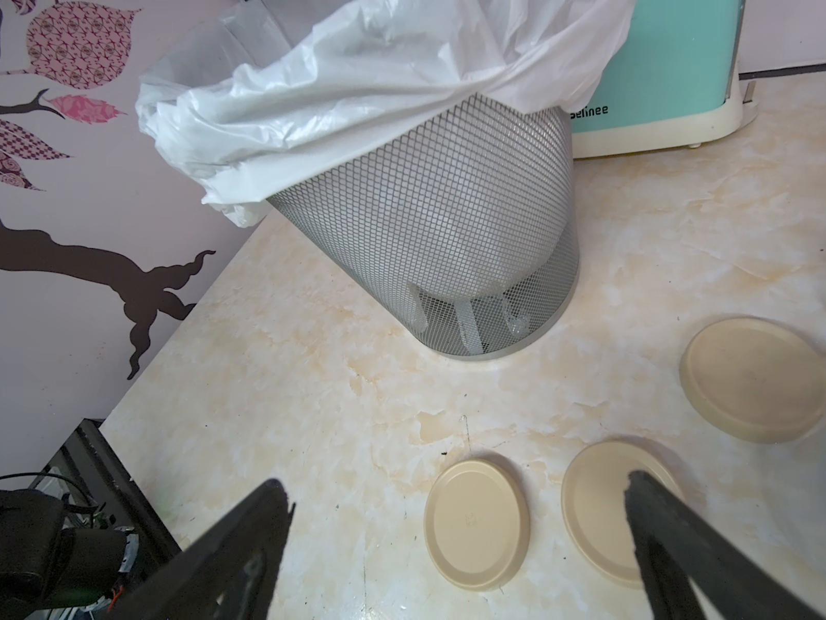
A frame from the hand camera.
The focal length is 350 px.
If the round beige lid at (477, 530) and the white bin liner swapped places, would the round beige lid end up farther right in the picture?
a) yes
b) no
b) no
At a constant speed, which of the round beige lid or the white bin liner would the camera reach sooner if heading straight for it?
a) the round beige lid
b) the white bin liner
b) the white bin liner
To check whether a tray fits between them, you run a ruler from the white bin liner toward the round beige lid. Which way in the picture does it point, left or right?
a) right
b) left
a) right
